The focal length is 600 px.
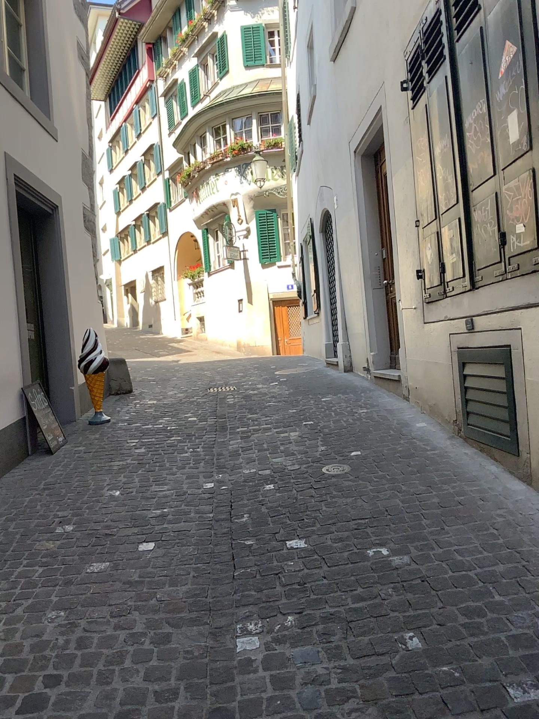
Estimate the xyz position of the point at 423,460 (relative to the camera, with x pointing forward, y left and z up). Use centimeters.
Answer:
(395, -101, -68)

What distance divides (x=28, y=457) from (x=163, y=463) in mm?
1125

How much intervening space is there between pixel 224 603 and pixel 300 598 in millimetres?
313

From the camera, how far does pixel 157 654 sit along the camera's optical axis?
7.09 ft

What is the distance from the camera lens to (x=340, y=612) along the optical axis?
2.32 m

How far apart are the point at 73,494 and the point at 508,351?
281 centimetres

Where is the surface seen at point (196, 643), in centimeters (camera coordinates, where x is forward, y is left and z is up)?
(221, 27, -105)

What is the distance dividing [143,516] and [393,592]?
1.60 meters

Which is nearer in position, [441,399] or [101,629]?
[101,629]

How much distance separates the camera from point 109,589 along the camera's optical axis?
264 cm

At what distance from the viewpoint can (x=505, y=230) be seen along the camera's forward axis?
130 inches

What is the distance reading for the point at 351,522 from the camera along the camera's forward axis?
3.12 metres

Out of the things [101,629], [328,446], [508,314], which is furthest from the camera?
[328,446]

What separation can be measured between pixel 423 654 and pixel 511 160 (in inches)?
97.4

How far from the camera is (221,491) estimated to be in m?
3.76

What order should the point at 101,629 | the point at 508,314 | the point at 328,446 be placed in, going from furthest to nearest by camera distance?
the point at 328,446, the point at 508,314, the point at 101,629

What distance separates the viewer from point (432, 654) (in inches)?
79.4

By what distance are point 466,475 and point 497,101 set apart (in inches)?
83.2

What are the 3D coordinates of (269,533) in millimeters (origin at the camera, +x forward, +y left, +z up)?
(3094, 6, -908)

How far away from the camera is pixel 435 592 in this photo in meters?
2.37

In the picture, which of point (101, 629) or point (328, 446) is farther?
point (328, 446)

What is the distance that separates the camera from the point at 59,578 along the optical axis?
2.77 metres
